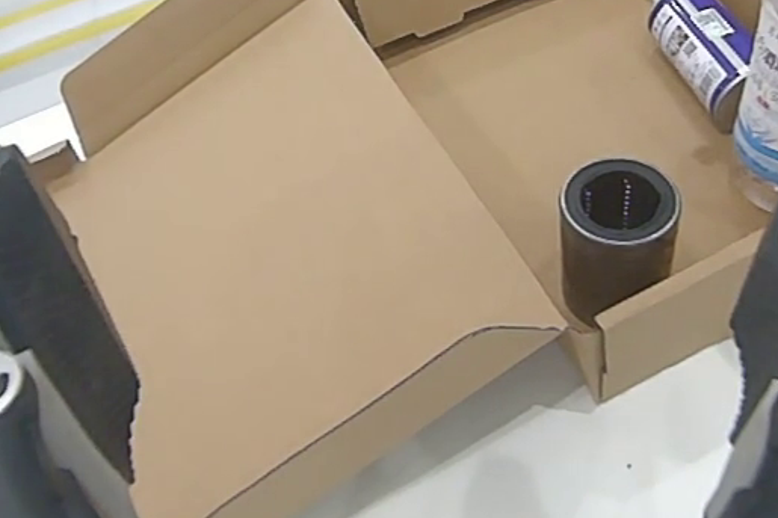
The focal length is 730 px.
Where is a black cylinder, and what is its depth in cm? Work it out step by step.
Location: (623, 233)
Opposite edges: (559, 242), (676, 242)
Span in pixels = 676 − 559 = 117 px
True span ≈ 4.8 cm
Distance = focal length × true span / span in pixels = 730 × 4.8 / 117 = 29.9 cm
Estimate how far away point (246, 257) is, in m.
0.373
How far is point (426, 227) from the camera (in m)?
0.335
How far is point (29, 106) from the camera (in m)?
2.068
